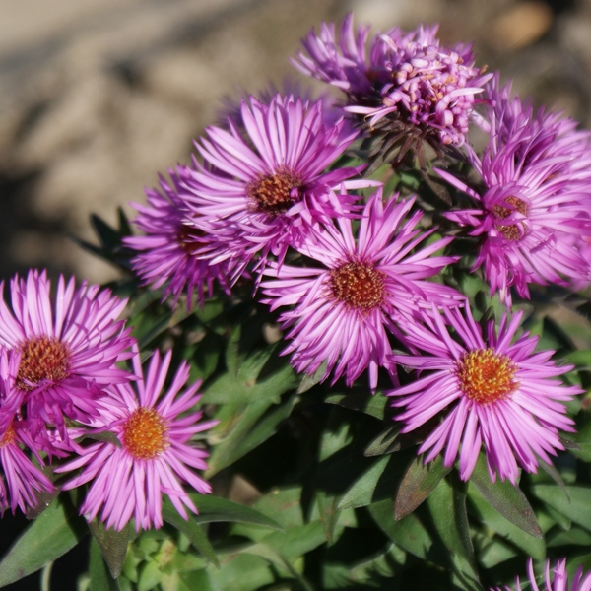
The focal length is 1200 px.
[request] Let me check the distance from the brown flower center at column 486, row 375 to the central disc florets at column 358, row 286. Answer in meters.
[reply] 0.030 meters.
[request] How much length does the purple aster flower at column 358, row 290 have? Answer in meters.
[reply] 0.039 meters.
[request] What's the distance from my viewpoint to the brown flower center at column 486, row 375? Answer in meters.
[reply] 0.231 meters.
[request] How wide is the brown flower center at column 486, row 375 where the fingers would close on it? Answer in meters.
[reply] 0.012 meters.
